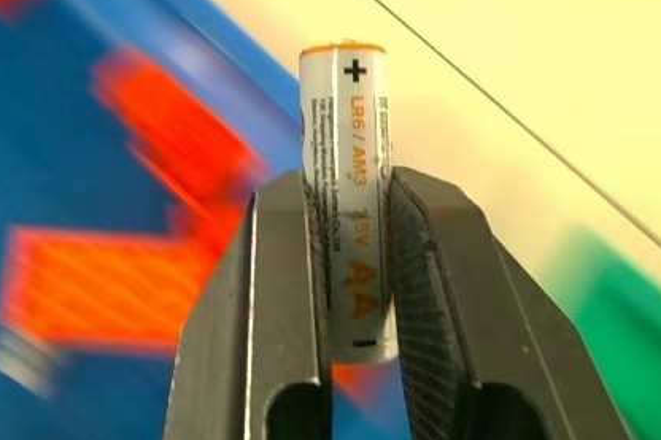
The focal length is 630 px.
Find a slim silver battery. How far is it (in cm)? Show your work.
Position in the image: (344, 94)
Opposite edges: (342, 43), (353, 362)
Span in pixels = sqrt((353 - 342)**2 + (362 - 43)**2) = 319 px
Real span ~ 4.6 cm
Distance from the camera = focal length * real span / span in pixels = 630 * 4.6 / 319 = 9.1 cm
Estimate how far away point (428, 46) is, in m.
0.28
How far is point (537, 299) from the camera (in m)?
0.07
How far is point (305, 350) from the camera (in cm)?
6.1
